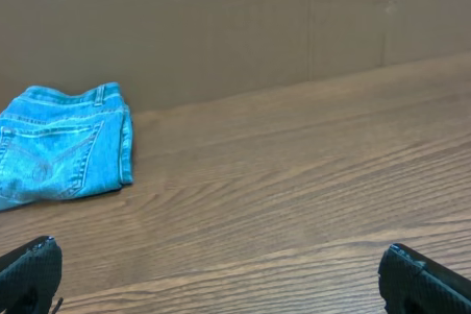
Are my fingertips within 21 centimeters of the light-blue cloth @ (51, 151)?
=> no
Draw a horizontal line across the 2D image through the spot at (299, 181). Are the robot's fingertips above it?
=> no
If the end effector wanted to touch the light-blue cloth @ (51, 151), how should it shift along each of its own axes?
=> left 23.2 centimeters, down 14.6 centimeters, forward 32.7 centimeters
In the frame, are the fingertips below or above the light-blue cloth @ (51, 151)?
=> below
